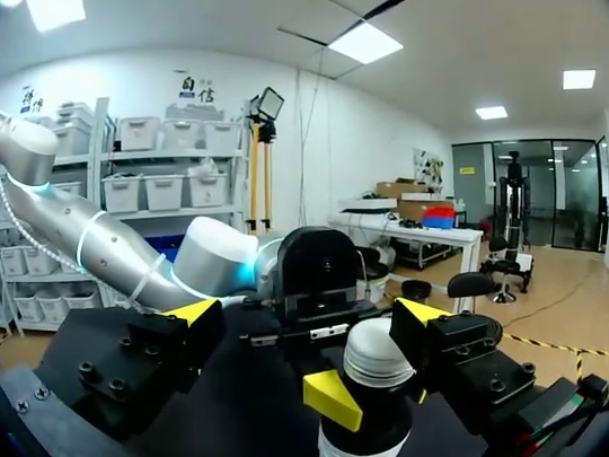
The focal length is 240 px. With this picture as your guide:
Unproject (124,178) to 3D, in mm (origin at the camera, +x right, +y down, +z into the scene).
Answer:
(-1157, -311, 1181)

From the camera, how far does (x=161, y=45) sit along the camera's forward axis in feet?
4.86

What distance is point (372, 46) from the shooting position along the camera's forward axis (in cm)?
173.4

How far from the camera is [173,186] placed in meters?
1.38

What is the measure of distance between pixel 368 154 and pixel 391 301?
1.87 metres

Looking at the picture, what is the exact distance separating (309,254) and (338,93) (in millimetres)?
3001

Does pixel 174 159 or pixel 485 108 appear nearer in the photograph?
pixel 174 159

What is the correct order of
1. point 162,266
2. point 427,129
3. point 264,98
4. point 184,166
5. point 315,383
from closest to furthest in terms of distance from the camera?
point 315,383 → point 162,266 → point 264,98 → point 184,166 → point 427,129

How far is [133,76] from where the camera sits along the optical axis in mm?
1439

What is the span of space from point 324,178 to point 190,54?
2004mm

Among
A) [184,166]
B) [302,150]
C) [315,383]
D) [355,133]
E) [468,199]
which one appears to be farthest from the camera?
[468,199]

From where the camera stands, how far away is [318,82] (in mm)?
2452

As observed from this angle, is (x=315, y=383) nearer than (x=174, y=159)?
Yes

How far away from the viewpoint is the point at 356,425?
8.8 cm

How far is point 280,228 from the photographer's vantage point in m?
2.36

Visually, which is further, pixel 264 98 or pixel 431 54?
pixel 431 54

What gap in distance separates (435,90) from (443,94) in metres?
0.18

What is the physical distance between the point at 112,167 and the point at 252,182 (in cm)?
113.1

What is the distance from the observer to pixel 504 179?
6.235 ft

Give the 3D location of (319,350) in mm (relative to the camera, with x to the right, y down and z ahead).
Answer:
(11, 95, 168)

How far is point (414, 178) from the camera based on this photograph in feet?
11.41

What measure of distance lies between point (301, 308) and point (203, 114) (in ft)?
7.31

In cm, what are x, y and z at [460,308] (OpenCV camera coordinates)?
(113.6, 59.2, 139.4)
